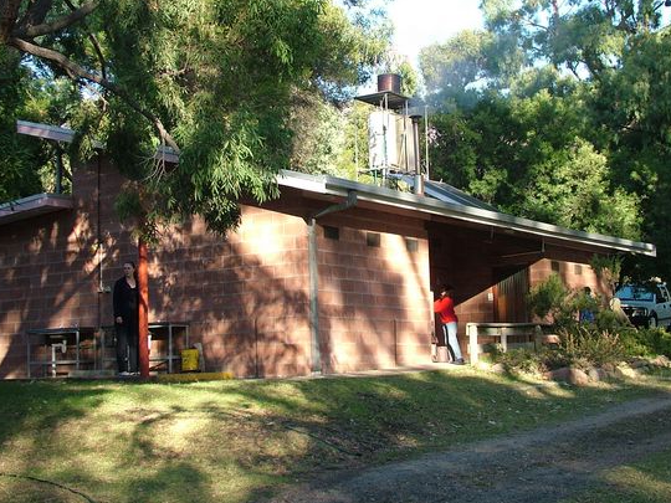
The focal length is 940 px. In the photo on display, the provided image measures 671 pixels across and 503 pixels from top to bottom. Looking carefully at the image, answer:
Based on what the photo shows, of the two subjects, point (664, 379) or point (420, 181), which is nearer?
point (664, 379)

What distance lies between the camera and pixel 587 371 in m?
16.0

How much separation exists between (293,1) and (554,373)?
7572 mm

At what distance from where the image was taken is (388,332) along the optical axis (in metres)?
17.1

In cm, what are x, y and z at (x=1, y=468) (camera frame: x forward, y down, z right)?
(910, 207, -318)

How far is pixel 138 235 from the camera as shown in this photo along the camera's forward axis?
14.1 metres

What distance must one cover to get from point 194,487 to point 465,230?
1327 centimetres

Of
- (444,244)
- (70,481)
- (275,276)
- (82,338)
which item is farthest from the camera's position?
(444,244)

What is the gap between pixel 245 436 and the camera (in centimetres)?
1027

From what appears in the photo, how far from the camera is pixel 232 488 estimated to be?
28.2ft

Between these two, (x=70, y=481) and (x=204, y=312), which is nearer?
(x=70, y=481)

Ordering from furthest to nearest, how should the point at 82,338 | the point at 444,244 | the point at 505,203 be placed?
the point at 505,203
the point at 444,244
the point at 82,338

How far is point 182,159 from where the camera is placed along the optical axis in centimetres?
1139

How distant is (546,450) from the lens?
10.2 m

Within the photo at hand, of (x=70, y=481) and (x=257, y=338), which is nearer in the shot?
(x=70, y=481)

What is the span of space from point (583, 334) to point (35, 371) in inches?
437

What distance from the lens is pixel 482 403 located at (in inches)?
529

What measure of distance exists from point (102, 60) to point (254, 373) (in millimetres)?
5844

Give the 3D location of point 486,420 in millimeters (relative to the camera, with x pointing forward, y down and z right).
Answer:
(12437, 2205, 1973)

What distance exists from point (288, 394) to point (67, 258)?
8.49 m

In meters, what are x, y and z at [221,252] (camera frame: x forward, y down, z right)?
(16.61, 0.02, -2.00)

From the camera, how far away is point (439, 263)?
22.8 meters

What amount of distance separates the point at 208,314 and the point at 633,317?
16.4 m
